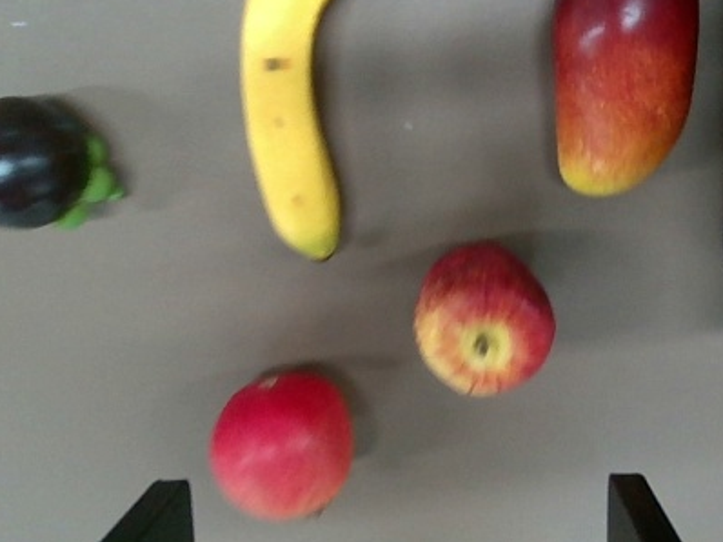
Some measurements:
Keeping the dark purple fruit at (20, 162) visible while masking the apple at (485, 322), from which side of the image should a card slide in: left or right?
right
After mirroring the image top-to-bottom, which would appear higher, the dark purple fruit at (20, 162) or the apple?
the apple
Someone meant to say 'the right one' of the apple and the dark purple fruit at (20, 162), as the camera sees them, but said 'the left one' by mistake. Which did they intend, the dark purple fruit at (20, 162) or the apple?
the apple
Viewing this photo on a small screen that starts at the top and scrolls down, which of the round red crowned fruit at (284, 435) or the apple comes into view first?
the apple
